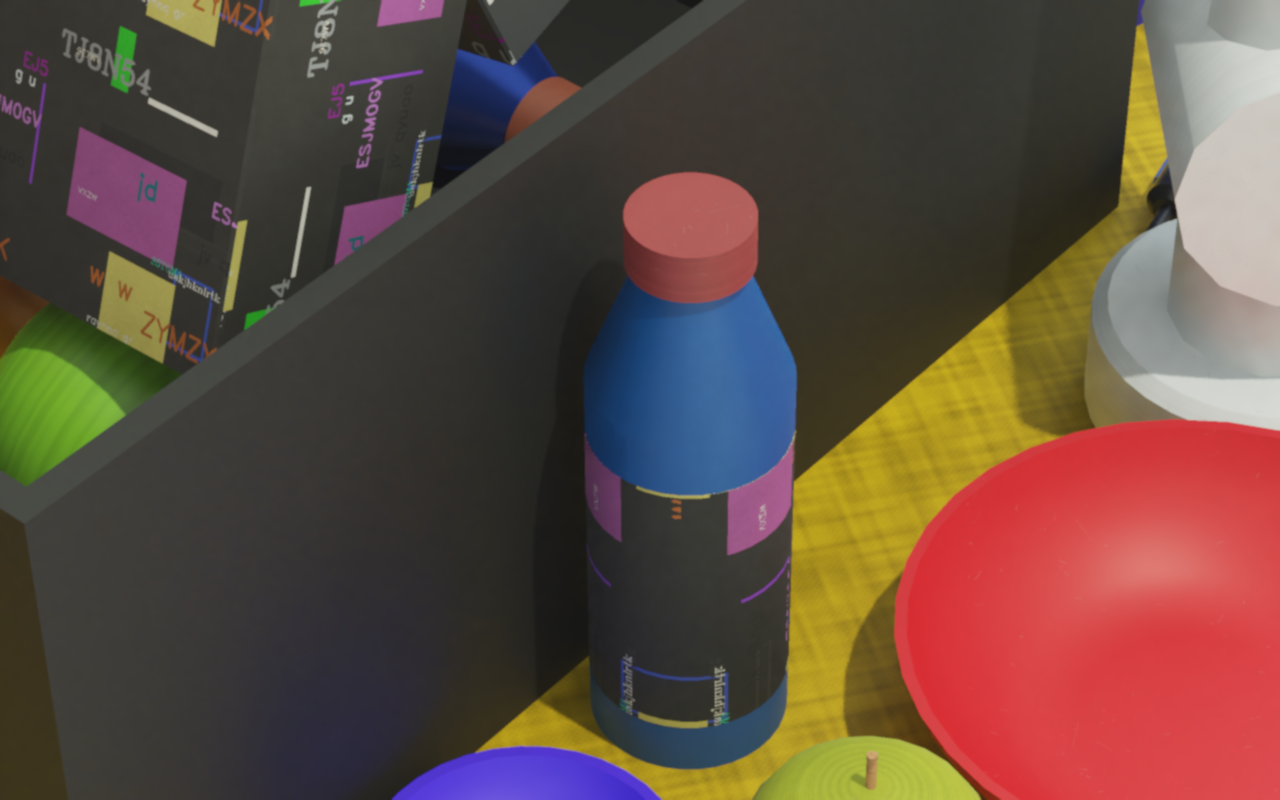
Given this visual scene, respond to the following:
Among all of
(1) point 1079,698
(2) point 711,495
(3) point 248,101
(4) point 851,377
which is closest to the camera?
(3) point 248,101

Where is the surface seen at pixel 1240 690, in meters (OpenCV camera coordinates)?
(0.149, 0.072, 0.939)

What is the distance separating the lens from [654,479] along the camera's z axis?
2.830ft

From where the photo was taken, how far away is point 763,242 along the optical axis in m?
0.932

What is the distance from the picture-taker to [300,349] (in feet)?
2.608

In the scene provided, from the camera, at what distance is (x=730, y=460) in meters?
0.859

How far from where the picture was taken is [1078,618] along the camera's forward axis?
0.956m

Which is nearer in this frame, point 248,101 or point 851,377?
point 248,101

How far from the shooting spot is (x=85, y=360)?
87.0 centimetres

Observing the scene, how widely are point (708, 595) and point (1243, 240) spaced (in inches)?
6.48

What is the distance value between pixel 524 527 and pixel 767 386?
79 mm

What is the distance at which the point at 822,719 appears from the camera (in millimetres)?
938

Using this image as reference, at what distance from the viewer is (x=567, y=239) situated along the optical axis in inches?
33.82

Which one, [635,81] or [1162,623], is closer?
[635,81]

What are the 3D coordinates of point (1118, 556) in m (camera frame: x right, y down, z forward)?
(0.122, 0.040, 0.964)

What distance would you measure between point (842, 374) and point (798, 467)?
27mm

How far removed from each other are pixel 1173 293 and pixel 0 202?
1.024ft

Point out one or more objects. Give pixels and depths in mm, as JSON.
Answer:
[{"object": "bottle", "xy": [689, 485], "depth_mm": 862}]
